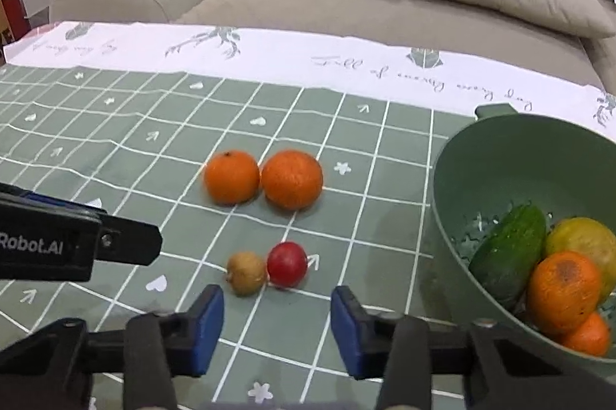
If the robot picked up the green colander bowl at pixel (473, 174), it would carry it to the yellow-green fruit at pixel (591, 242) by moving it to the right in the frame.
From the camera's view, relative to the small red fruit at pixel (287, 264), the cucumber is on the right.
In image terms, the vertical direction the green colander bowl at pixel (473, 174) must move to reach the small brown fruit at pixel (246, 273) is down.
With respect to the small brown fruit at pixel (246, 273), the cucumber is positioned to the right in the frame.
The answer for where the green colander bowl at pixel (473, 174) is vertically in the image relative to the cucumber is up.
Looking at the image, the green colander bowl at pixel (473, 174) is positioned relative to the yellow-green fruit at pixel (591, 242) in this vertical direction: up.
